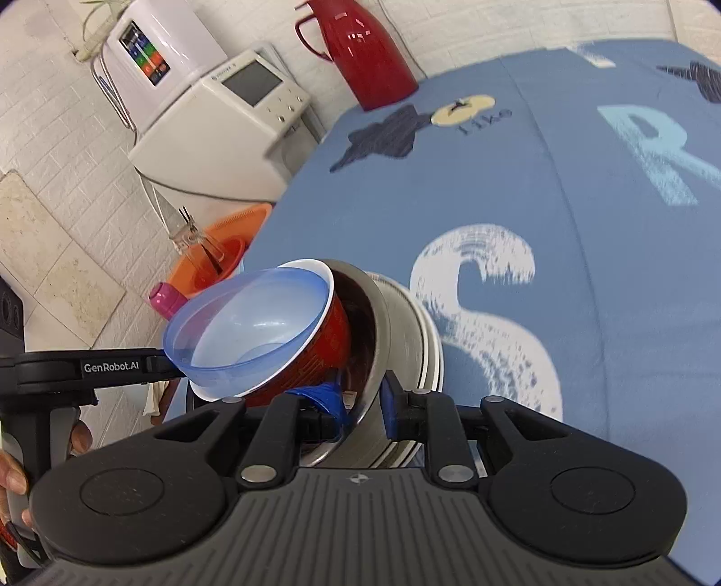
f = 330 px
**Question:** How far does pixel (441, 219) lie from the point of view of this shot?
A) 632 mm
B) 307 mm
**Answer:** B

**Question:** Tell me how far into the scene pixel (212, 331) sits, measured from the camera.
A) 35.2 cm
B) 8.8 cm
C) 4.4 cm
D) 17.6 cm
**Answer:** D

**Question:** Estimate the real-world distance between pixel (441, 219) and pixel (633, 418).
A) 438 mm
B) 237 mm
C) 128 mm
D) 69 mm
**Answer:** B

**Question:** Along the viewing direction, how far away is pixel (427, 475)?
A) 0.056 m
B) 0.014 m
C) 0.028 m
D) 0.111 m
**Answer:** A

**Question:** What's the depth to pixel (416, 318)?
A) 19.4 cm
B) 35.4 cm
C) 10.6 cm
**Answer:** A

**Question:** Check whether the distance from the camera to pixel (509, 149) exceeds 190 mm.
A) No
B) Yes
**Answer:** B

